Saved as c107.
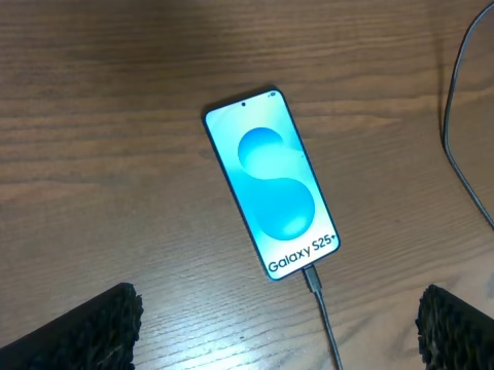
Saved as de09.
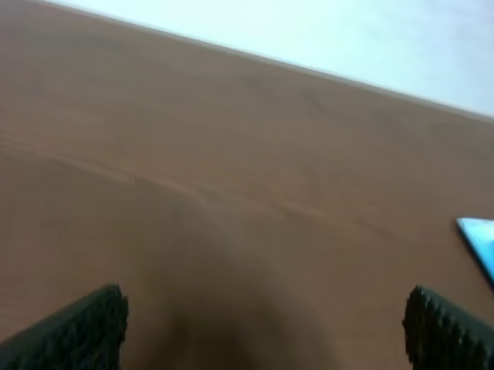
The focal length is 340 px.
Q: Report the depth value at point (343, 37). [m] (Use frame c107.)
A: 0.322
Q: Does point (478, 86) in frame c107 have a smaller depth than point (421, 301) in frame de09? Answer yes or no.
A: No.
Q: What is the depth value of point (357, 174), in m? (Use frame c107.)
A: 0.318
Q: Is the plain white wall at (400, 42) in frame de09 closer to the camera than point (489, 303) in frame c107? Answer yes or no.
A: No.
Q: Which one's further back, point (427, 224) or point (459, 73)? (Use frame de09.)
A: point (459, 73)
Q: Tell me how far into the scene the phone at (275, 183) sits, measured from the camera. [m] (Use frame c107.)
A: 0.291
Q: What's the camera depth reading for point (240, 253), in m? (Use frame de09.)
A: 0.256
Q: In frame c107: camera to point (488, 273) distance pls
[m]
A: 0.348
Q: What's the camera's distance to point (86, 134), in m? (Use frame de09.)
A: 0.327
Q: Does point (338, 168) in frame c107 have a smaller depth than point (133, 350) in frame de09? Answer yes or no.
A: No.
